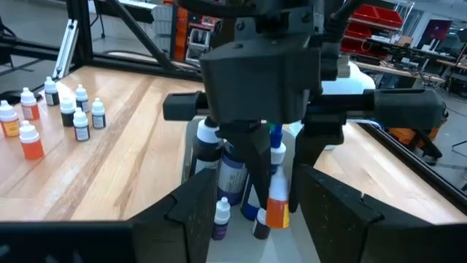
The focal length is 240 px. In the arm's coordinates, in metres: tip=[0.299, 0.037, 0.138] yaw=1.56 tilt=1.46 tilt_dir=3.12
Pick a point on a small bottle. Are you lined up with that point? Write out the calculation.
Small bottle: pixel (222, 205)
Going straight down, the gripper lands: below the picture
Gap right in the picture ≈ -0.007 m
Gap up in the picture ≈ 0.079 m
Picture right, in the arm's axes = (cos(yaw), sin(yaw)) = (cos(1.56), sin(1.56)) = (0.011, 1.000)
Picture up, in the arm's axes = (-sin(yaw), cos(yaw)) = (-1.000, 0.011)
Move = gap right × picture right + gap up × picture up = -0.007 × (0.011, 1.000) + 0.079 × (-1.000, 0.011) = (-0.079, -0.006) m
Goal = tip + move = (0.299, 0.037) + (-0.079, -0.006) = (0.220, 0.031) m
Distance to move = √((-0.079)² + (-0.006)²) = 0.079 m
Lined up (within 0.02 m)? 0.079 ≥ 0.02, so no
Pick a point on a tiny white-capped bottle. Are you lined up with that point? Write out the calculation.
Tiny white-capped bottle: pixel (99, 124)
Going straight down, the gripper lands: below the picture
Gap right in the picture ≈ -0.212 m
Gap up in the picture ≈ 0.252 m
Picture right, in the arm's axes = (cos(yaw), sin(yaw)) = (cos(1.56), sin(1.56)) = (0.011, 1.000)
Picture up, in the arm's axes = (-sin(yaw), cos(yaw)) = (-1.000, 0.011)
Move = gap right × picture right + gap up × picture up = -0.212 × (0.011, 1.000) + 0.252 × (-1.000, 0.011) = (-0.254, -0.209) m
Goal = tip + move = (0.299, 0.037) + (-0.254, -0.209) = (0.045, -0.172) m
Distance to move = √((-0.254)² + (-0.209)²) = 0.329 m
Lined up (within 0.02 m)? 0.329 ≥ 0.02, so no
